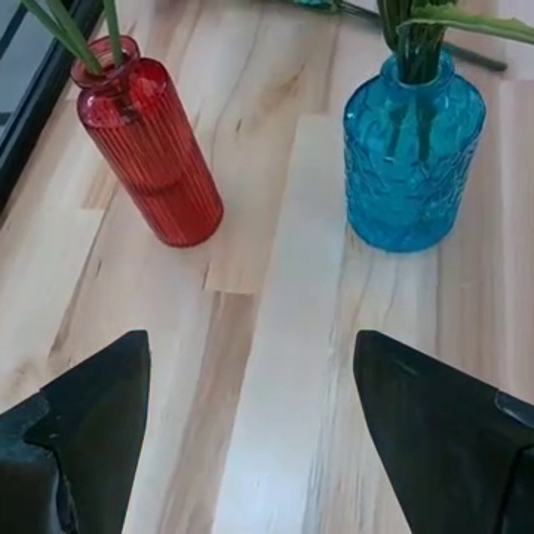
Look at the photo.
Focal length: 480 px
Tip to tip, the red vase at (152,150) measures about 137 mm.
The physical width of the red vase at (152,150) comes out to 50 mm.
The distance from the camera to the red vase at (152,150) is 256 mm.
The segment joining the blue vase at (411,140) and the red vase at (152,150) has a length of 129 mm.
